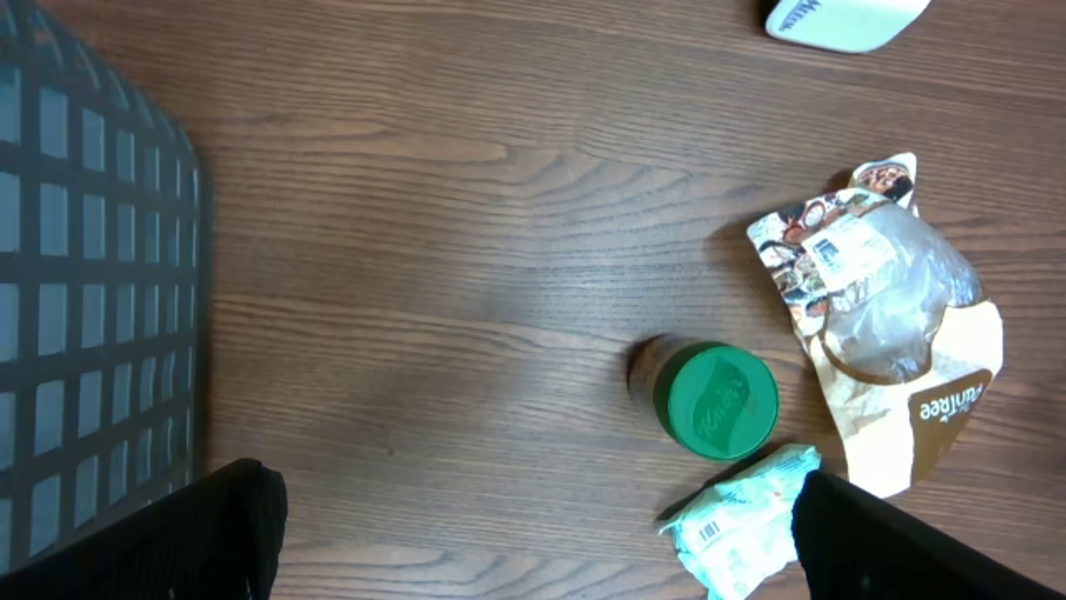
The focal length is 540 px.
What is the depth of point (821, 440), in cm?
39.7
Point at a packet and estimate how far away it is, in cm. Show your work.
Position in the image: (896, 324)
Edge pixels: (839, 193), (947, 449)
Size in the image = sqrt((947 - 839)^2 + (449 - 193)^2) = 278 px
Actual size: about 18.5 cm
Distance = focal length * actual size / size in the image = 540 * 18.5 / 278 = 35.9 cm
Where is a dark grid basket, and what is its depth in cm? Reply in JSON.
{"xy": [105, 192], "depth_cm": 22.2}
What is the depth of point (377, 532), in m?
0.371
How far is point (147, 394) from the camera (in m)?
0.264
